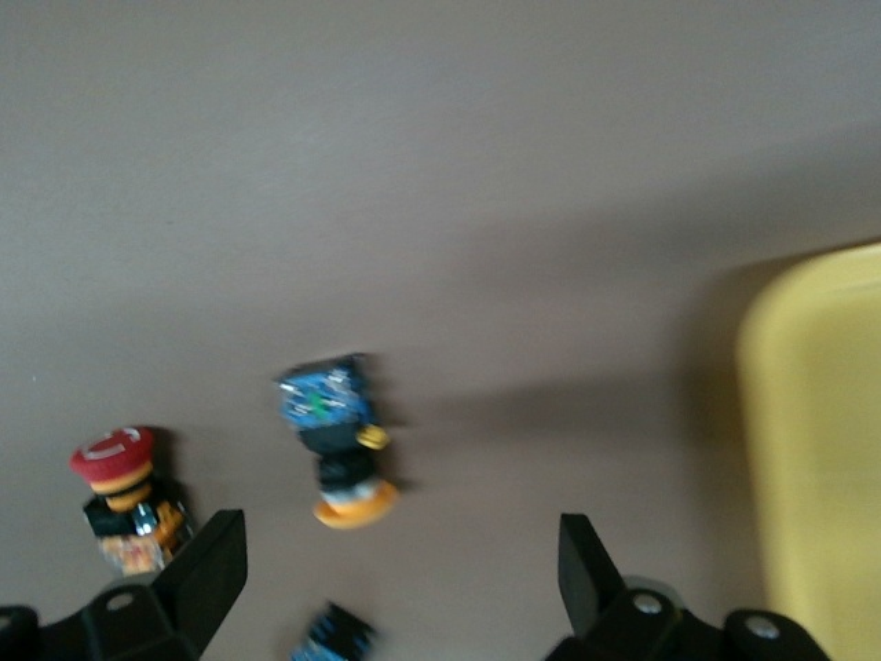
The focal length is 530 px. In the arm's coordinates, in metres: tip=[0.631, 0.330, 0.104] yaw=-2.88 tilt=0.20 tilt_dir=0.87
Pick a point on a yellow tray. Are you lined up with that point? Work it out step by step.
Yellow tray: at (808, 351)
Going straight down, the gripper lands at: (454, 407)
Error right in the picture ≈ 0.155 m
Error up in the picture ≈ 0.033 m
Picture right, in the arm's axes = (cos(yaw), sin(yaw)) = (cos(-2.88), sin(-2.88)) = (-0.966, -0.259)
Picture up, in the arm's axes = (-sin(yaw), cos(yaw)) = (0.259, -0.966)
Move = error right · picture right + error up · picture up = 0.155 · (-0.966, -0.259) + 0.033 · (0.259, -0.966) = (-0.141, -0.072) m
New position = tip + move = (0.631, 0.330) + (-0.141, -0.072) = (0.490, 0.258) m
Length of the move = √((-0.141)² + (-0.072)²) = 0.158 m
Lined up (within 0.02 m)? 0.158 ≥ 0.02, so no
